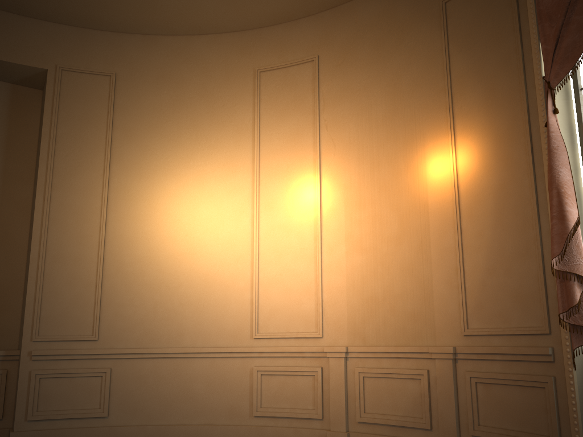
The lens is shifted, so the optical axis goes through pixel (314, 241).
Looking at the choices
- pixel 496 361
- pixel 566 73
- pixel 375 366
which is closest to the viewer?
pixel 566 73

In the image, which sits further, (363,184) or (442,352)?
(363,184)

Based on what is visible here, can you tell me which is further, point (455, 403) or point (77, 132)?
point (77, 132)

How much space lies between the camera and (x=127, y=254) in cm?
508

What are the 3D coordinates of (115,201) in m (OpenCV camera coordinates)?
(-2.03, -0.41, 5.15)

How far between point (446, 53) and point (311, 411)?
10.8ft

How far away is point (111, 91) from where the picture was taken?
5344 mm

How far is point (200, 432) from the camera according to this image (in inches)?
186

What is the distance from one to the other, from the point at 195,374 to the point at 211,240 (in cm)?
131

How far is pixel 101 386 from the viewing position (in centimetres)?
481

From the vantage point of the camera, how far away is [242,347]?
191 inches

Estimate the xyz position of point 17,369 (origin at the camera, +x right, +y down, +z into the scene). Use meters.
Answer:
(-2.86, 1.22, 4.85)

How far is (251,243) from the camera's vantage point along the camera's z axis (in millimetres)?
5022

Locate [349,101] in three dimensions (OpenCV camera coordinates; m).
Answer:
(0.34, -1.35, 4.86)

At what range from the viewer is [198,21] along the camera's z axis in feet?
17.5

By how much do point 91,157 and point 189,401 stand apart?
8.70ft

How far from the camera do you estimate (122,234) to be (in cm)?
511

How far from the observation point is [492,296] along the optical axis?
11.9 ft

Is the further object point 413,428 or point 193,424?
point 193,424

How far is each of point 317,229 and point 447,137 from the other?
145 centimetres

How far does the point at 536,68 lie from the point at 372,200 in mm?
1683

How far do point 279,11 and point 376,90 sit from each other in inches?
56.1

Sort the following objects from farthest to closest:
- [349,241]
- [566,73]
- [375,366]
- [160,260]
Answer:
[160,260], [349,241], [375,366], [566,73]
